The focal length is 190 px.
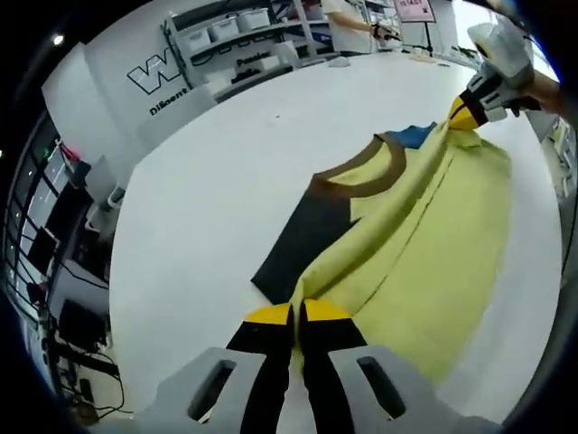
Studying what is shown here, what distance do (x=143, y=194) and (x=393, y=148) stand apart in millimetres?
541

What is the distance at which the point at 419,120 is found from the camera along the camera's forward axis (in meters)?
0.249

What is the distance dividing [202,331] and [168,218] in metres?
0.203

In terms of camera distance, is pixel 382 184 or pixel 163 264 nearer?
pixel 382 184

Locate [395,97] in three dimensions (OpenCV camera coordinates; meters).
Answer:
(0.235, -0.274, 0.332)

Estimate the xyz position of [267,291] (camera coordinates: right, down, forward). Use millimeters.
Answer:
(-21, 62, 148)

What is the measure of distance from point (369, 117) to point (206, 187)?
0.301 m

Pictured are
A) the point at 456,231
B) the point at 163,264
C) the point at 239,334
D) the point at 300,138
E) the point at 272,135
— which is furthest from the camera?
the point at 272,135

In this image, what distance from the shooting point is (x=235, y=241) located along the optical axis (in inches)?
7.63

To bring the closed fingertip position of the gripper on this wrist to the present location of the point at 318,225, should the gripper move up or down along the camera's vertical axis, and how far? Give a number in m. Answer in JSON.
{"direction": "up", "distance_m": 0.042}

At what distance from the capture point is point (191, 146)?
0.457 m

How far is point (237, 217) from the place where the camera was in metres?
0.216

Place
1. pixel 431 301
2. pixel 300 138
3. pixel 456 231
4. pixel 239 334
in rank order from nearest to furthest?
1. pixel 239 334
2. pixel 431 301
3. pixel 456 231
4. pixel 300 138

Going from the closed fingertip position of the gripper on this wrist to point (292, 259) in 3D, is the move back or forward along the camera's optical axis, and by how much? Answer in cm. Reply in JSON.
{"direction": "forward", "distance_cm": 3.4}

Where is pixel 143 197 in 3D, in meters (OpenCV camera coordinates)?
(-0.374, -0.047, 0.369)

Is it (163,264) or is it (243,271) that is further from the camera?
(163,264)

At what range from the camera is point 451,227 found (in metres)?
0.126

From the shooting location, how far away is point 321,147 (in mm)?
257

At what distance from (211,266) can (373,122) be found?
31.6 centimetres

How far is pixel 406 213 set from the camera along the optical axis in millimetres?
146

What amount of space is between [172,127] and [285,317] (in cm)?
102.3

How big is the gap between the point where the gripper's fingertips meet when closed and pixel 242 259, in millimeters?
71

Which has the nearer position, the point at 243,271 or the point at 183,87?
the point at 243,271

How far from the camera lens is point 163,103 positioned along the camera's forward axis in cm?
163.2

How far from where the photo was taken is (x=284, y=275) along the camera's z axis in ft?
0.496

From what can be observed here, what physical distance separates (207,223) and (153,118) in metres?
0.872

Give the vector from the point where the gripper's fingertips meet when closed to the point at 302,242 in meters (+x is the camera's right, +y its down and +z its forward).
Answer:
(0.010, -0.028, 0.040)
